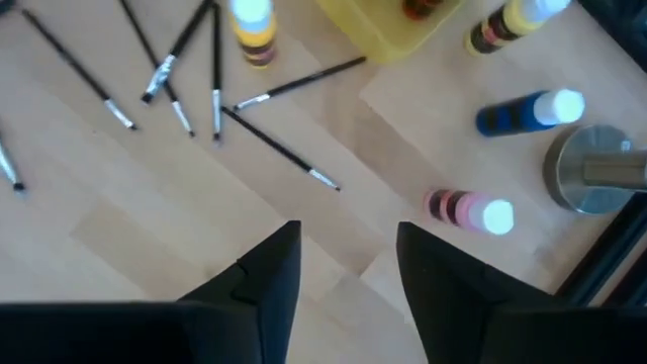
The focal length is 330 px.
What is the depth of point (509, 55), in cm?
34.9
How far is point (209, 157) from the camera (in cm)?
31.8
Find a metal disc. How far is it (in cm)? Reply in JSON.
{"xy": [587, 140], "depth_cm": 34.4}
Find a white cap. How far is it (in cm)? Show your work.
Location: (560, 105)
Edge pixels: (557, 90), (561, 123)
Size in pixels = sqrt((561 - 557)^2 + (123 - 90)^2) = 33 px
Physical size: about 2.6 cm
Depth = focal length * physical size / size in pixels = 330 * 2.6 / 33 = 26.0 cm
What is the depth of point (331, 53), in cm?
32.8
